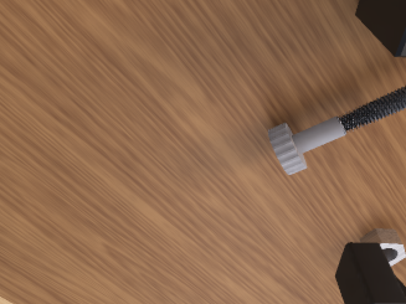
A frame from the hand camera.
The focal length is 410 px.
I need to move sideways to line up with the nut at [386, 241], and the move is 15.1 centimetres to the right.
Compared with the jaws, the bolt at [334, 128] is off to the right.
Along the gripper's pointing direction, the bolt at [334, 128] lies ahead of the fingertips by 12.7 centimetres.
